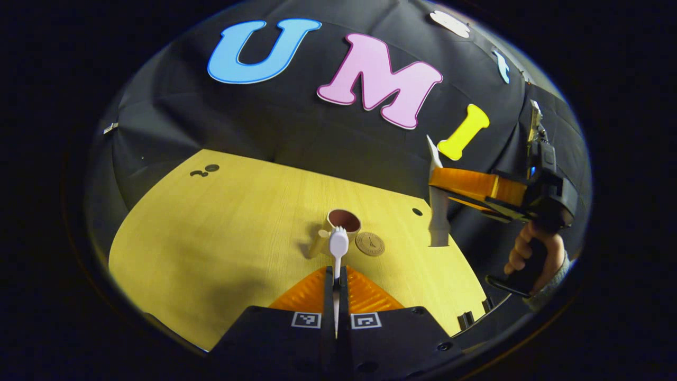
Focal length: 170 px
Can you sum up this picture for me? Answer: A gripper holds a white utensil over a light wooden table with a cup and a round brown coaster, in front of a black backdrop with big colorful letters.
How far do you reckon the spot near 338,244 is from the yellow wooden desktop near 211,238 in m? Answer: 0.325 meters
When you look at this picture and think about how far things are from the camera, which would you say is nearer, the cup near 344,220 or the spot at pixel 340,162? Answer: The cup near 344,220
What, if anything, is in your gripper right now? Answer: My gripper is holding a white plastic utensil that looks like a fork or spork.
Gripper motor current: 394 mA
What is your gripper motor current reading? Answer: My gripper motor current reads 394 mA.
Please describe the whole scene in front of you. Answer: I see a pale yellow wooden table with a cup and a round brown coaster on it, and my gripper is holding a white utensil near them. Behind the table hangs a dark cloth decorated with large letters, including a blue U, a pink M and a yellow I. On the right, a person's hand holds another gripper with orange fingers.
